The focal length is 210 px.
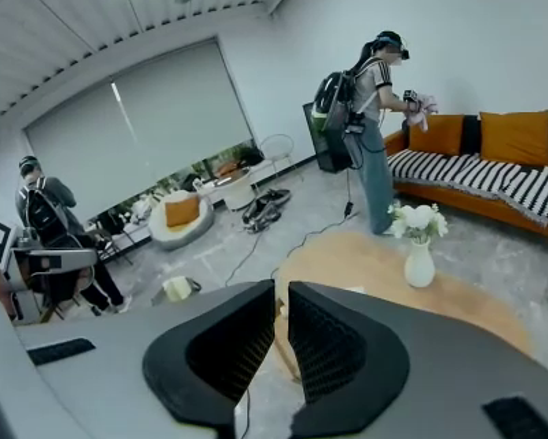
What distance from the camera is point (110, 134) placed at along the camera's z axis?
96.45 inches

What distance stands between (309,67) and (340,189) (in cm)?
192.4

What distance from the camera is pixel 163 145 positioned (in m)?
2.81

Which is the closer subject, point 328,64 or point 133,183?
point 328,64

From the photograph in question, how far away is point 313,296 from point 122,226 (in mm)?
3663

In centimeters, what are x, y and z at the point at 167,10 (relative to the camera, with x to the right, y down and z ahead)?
(-142.5, -258.3, 164.7)

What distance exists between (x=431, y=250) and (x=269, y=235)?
142.5 cm

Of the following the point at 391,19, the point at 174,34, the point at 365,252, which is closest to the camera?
the point at 365,252

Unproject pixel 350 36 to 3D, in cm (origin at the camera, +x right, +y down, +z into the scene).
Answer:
(85.8, -200.5, 165.2)

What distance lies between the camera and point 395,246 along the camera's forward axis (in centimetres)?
136.3

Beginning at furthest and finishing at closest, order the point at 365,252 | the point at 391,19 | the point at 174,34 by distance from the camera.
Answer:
the point at 174,34 → the point at 391,19 → the point at 365,252

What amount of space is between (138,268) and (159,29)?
3348 millimetres

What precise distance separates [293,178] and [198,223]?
1562mm

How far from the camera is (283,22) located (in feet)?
7.70

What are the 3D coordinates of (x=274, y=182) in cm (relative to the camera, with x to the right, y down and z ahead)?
(-0.1, -60.2, 334.8)

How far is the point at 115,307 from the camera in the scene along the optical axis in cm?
180.2

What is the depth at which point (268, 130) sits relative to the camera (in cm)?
312.7

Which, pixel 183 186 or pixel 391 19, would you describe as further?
pixel 183 186

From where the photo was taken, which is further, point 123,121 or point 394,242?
point 123,121

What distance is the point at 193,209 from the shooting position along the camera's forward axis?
2.74 m

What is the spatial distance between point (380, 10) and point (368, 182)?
1.71 metres

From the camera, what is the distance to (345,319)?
79 mm

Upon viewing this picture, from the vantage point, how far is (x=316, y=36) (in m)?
2.04
